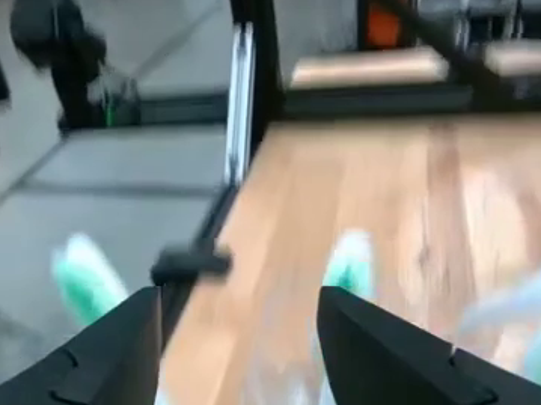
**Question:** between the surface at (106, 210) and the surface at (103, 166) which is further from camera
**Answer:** The surface at (103, 166).

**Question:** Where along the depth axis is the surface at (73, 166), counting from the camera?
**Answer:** About 2330 mm.

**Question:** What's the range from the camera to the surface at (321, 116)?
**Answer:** About 537 mm.

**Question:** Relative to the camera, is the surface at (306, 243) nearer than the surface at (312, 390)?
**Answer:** No.

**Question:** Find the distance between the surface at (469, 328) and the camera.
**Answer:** About 301 mm.

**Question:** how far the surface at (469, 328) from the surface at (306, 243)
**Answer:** About 125 mm.

